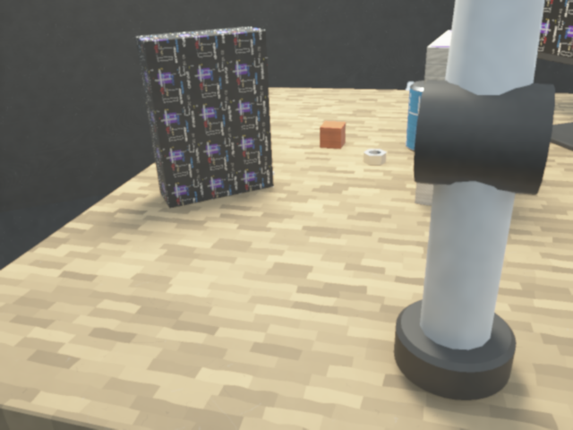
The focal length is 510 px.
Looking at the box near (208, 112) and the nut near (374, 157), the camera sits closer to the box.
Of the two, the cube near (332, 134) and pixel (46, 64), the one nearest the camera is the cube near (332, 134).
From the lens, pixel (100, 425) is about 36.4 centimeters away.
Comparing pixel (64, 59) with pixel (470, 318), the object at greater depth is pixel (64, 59).
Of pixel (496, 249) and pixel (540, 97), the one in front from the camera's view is pixel (540, 97).
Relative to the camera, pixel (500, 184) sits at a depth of 30.9 centimeters.
